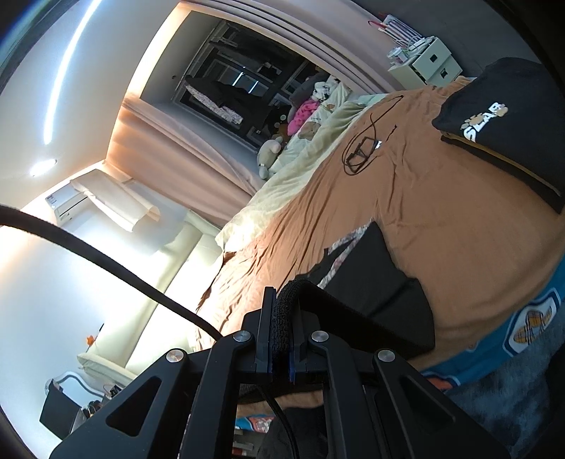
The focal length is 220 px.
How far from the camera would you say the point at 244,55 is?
154.5 cm

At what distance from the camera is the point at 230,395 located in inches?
2.10

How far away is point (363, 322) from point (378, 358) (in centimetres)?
6.4

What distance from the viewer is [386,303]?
25.7cm

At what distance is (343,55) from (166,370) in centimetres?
180.4

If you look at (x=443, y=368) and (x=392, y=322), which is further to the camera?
(x=392, y=322)

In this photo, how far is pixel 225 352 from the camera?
0.07 metres

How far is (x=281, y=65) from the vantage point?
1.56 m

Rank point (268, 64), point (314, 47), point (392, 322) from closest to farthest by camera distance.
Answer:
point (392, 322) < point (314, 47) < point (268, 64)

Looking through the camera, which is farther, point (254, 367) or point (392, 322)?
point (392, 322)

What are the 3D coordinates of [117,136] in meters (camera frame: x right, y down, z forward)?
(-1.297, -0.817, 1.297)

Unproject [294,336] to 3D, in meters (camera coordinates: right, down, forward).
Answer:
(0.006, 0.038, 0.082)

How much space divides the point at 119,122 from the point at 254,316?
1.93 m

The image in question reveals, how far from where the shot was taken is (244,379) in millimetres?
68

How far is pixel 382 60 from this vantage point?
1103mm

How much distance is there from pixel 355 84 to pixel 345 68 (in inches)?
5.70

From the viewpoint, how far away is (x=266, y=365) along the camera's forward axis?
69mm
